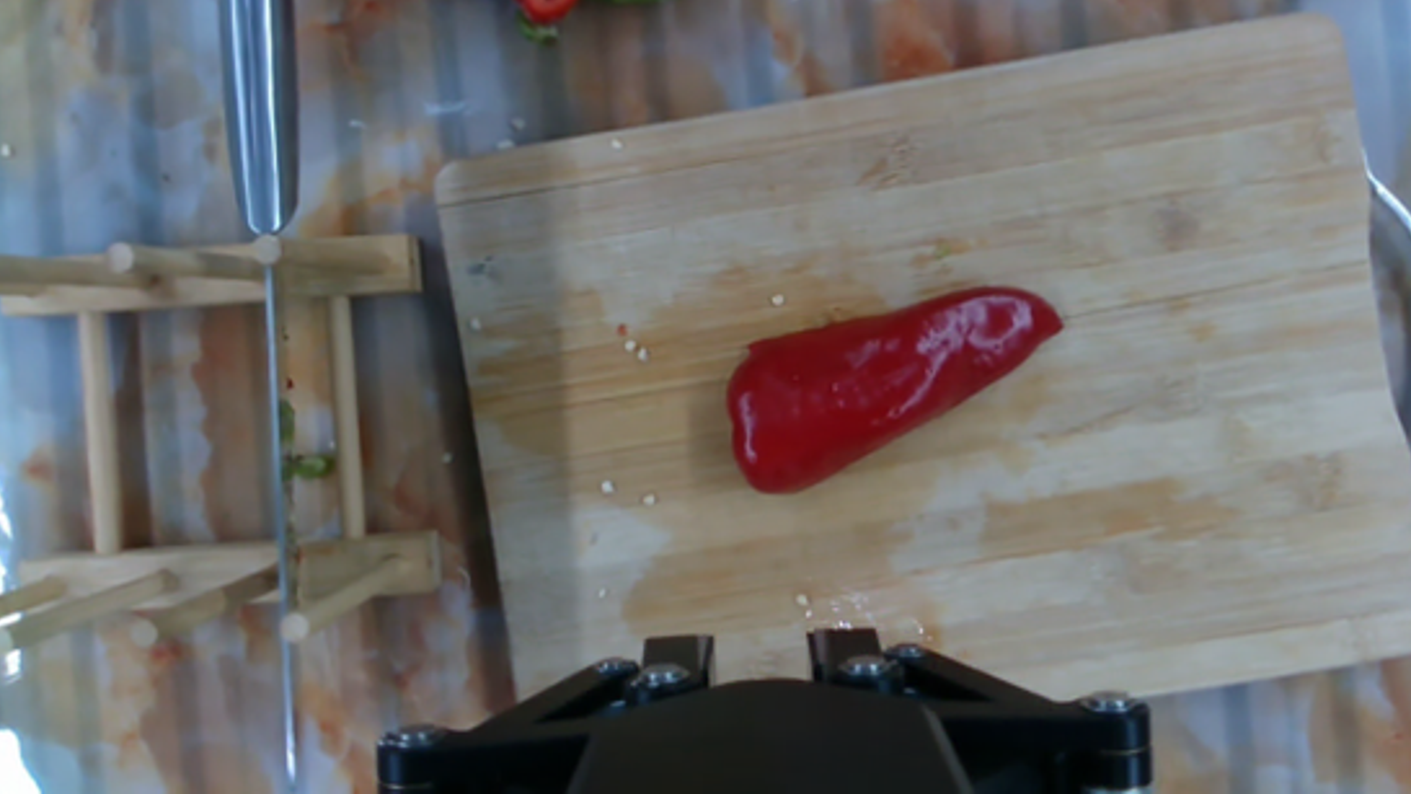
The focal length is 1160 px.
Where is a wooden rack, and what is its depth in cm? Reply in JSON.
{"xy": [197, 433], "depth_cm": 45.8}
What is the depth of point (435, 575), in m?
0.45
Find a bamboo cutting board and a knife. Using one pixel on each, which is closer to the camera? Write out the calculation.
Bamboo cutting board: at (1128, 171), depth ~ 42.8 cm
Knife: at (259, 42), depth ~ 36.3 cm
Compare the depths: 36.3 < 42.8
Closer to the camera: knife
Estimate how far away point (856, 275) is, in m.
0.43
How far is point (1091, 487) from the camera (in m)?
0.43
